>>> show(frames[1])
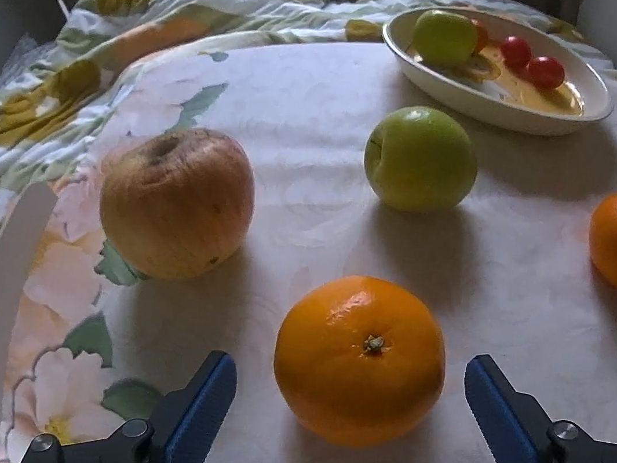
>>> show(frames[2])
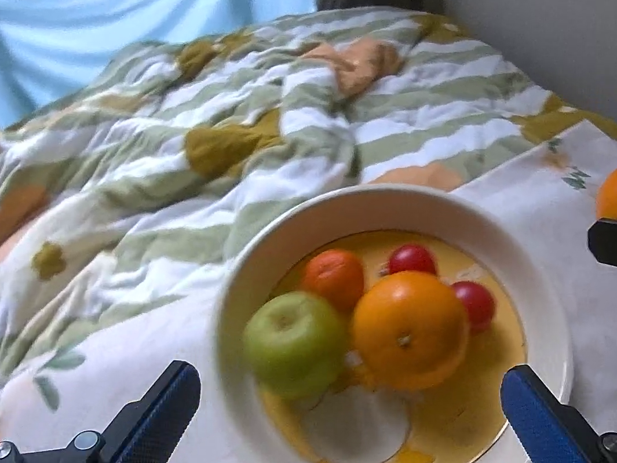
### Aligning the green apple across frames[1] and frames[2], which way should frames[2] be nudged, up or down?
up

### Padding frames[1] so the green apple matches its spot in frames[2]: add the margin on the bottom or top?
top

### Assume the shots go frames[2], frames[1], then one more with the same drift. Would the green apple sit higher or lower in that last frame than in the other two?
higher

